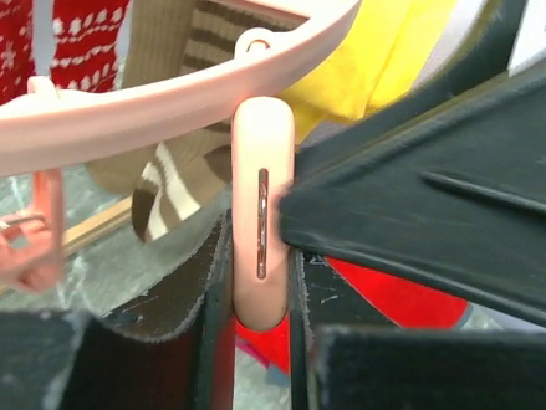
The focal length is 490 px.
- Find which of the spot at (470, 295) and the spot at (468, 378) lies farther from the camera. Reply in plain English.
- In terms of distance to the camera, between the spot at (470, 295) and the spot at (468, 378) the larger belongs to the spot at (470, 295).
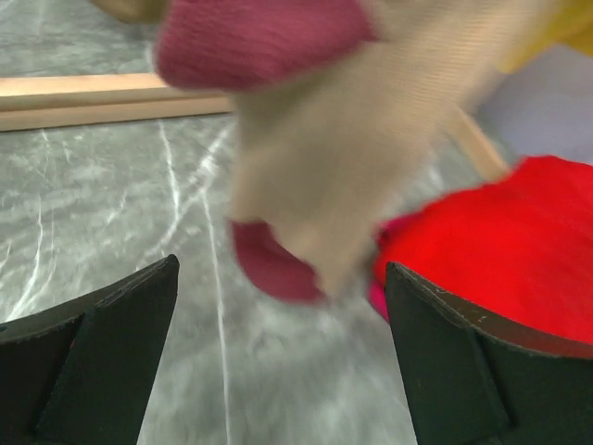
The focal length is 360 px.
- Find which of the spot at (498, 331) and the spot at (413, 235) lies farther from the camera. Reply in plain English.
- In terms of distance to the camera, between the spot at (498, 331) and the spot at (413, 235) the larger belongs to the spot at (413, 235).
